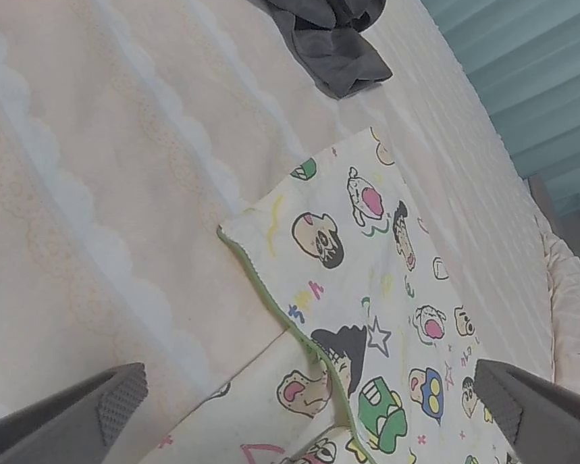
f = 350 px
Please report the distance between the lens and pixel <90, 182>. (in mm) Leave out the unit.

143

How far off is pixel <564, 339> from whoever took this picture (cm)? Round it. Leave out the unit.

64

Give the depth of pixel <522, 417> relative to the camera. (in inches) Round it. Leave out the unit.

3

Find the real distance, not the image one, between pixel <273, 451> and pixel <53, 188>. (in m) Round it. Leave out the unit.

0.15

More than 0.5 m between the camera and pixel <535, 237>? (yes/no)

yes

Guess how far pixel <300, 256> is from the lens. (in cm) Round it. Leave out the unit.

20

